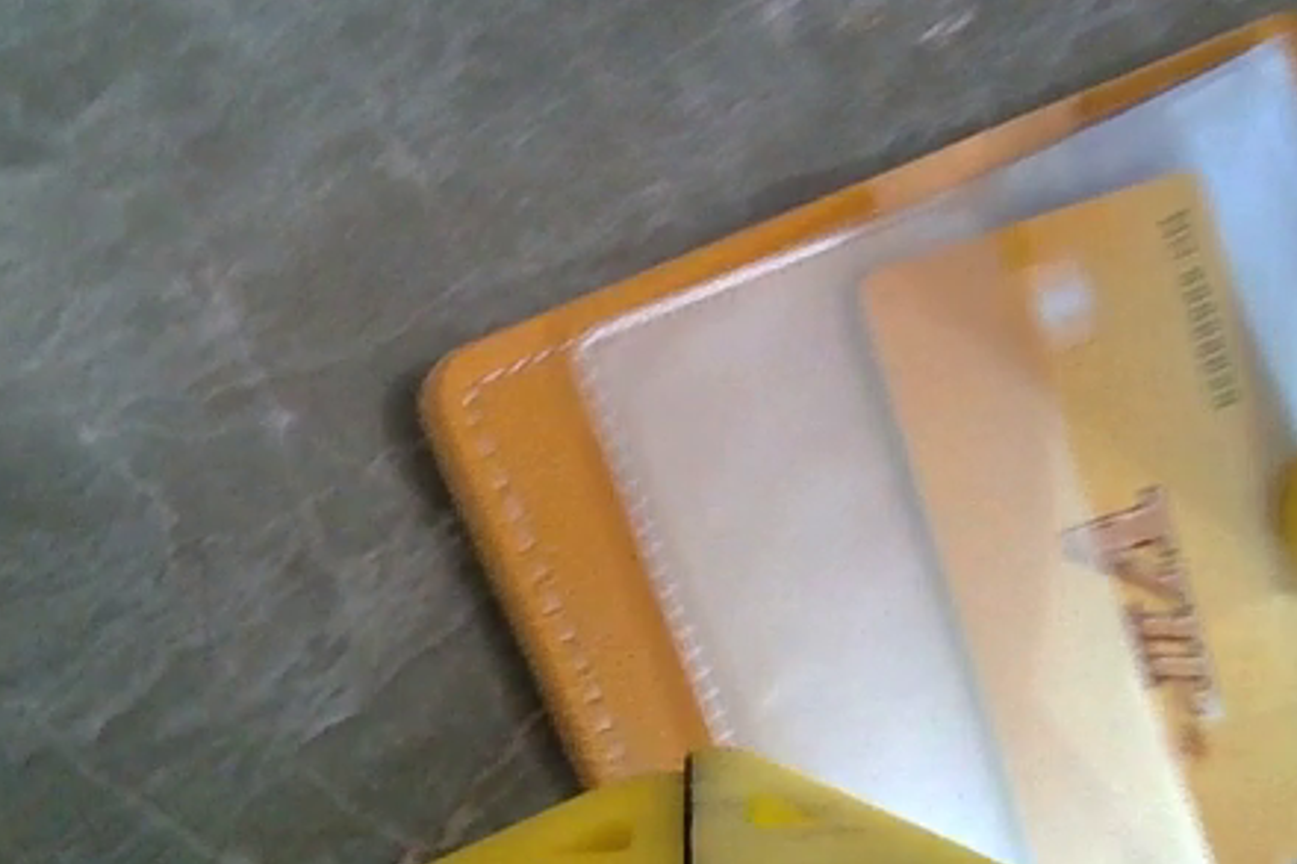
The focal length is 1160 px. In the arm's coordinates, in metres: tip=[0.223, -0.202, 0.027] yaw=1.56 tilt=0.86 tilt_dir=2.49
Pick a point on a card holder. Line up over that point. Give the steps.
Card holder: pixel (537, 505)
Spot straight below the gripper: (601, 792)
Error right in the picture ≈ -0.009 m
Error up in the picture ≈ 0.026 m
Picture right, in the arm's axes = (cos(yaw), sin(yaw)) = (cos(1.56), sin(1.56)) = (0.011, 1.000)
Picture up, in the arm's axes = (-sin(yaw), cos(yaw)) = (-1.000, 0.011)
Move = error right × picture right + error up × picture up = -0.009 × (0.011, 1.000) + 0.026 × (-1.000, 0.011) = (-0.026, -0.009) m
New position = tip + move = (0.223, -0.202) + (-0.026, -0.009) = (0.197, -0.211) m
Distance to move = √((-0.026)² + (-0.009)²) = 0.028 m
Lined up before the move (within 0.02 m)? 0.028 ≥ 0.02, so no
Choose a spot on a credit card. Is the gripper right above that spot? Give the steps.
Credit card: pixel (1092, 535)
Spot straight below the gripper: (601, 792)
Error right in the picture ≈ 0.057 m
Error up in the picture ≈ 0.025 m
Picture right, in the arm's axes = (cos(yaw), sin(yaw)) = (cos(1.56), sin(1.56)) = (0.011, 1.000)
Picture up, in the arm's axes = (-sin(yaw), cos(yaw)) = (-1.000, 0.011)
Move = error right × picture right + error up × picture up = 0.057 × (0.011, 1.000) + 0.025 × (-1.000, 0.011) = (-0.024, 0.057) m
New position = tip + move = (0.223, -0.202) + (-0.024, 0.057) = (0.199, -0.145) m
Distance to move = √((-0.024)² + 0.057²) = 0.062 m
Lined up (within 0.02 m)? 0.062 ≥ 0.02, so no
